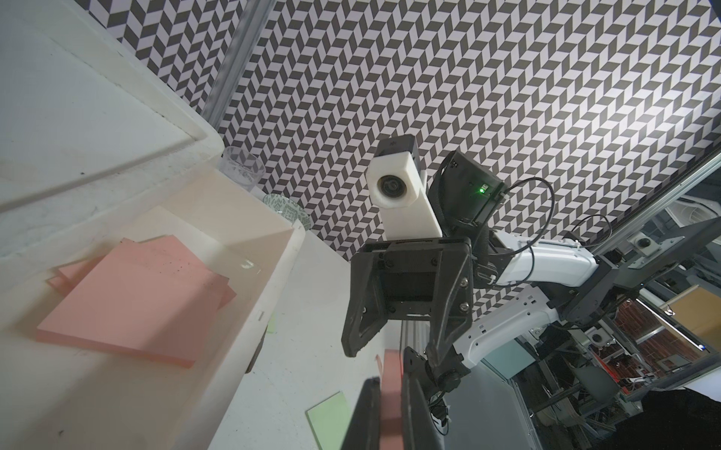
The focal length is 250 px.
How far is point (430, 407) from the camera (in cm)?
53.6
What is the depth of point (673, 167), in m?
0.63
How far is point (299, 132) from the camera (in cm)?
68.3
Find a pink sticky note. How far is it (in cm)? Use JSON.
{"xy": [141, 306], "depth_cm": 17.7}
